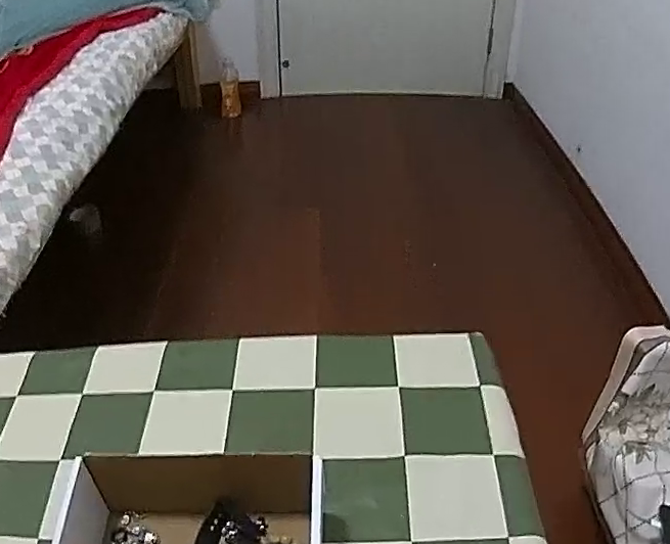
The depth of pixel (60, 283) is 5 ft.
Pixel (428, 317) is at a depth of 4 ft.
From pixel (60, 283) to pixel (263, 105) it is 4 ft.
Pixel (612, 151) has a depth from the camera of 5 ft.
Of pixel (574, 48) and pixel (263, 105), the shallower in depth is pixel (574, 48).
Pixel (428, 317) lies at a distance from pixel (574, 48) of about 3 ft.
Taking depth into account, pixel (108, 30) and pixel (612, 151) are 5 ft apart.
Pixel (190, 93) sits 8 ft from the camera.
